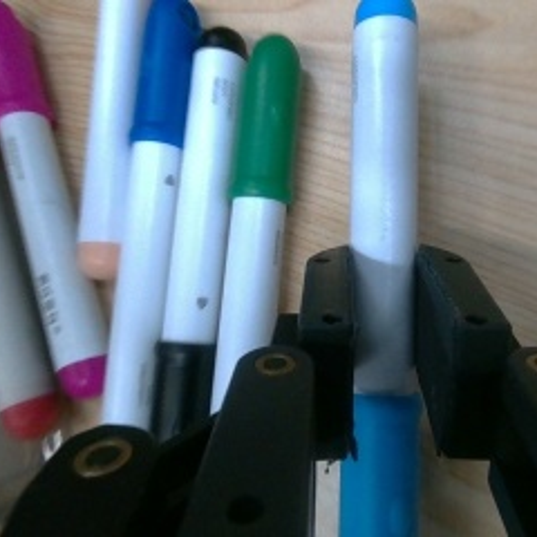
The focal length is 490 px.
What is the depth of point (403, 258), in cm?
9.6
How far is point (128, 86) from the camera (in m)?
0.142
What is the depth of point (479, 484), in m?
0.117
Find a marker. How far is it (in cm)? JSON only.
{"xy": [260, 189], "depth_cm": 12.6}
